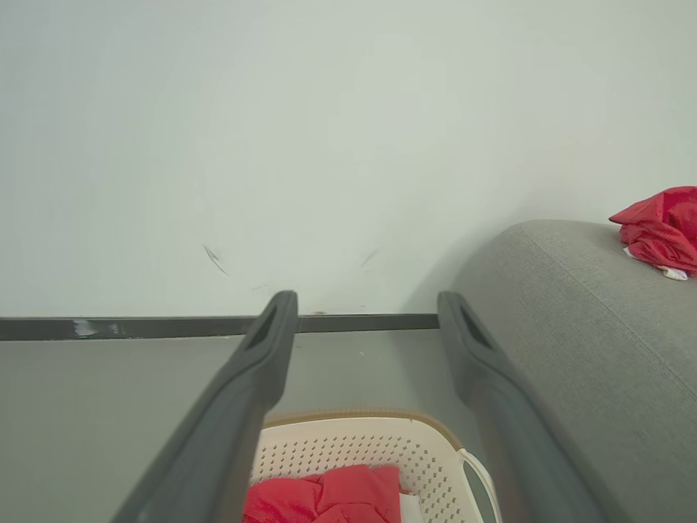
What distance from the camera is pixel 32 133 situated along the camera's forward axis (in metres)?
0.400

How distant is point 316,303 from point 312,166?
0.275m

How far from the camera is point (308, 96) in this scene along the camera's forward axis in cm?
43.8

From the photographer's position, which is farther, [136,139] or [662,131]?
[662,131]

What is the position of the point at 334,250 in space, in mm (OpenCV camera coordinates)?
(-23, -18, 603)

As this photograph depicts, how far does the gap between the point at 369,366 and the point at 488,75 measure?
1.696ft

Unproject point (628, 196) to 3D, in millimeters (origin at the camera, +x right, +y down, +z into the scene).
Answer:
(561, -130, 666)

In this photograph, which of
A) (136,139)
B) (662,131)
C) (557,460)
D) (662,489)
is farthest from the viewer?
(662,131)

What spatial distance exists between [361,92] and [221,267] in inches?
13.29

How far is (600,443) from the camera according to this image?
385 millimetres

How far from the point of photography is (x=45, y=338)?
1.854 feet

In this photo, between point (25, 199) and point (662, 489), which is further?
point (25, 199)

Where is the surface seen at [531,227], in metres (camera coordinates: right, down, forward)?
(0.295, -0.054, 0.556)

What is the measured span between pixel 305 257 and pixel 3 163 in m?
0.388

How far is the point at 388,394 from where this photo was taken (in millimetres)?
632

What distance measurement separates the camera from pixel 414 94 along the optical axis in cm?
46.0

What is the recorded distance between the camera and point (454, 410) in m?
0.631

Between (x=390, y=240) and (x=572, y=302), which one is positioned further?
(x=390, y=240)

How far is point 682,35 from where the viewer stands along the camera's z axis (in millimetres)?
467

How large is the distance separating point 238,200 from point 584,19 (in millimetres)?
527

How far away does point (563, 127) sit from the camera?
535 mm

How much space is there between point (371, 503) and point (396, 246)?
0.380 metres

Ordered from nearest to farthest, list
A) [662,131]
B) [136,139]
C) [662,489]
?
[662,489], [136,139], [662,131]
